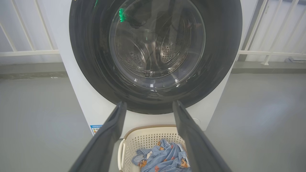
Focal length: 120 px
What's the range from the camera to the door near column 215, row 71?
39.2cm.
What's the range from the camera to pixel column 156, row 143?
56.8cm.
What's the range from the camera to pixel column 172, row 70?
46.1cm.
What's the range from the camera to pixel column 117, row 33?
35.0cm.
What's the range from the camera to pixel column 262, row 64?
134.2cm.
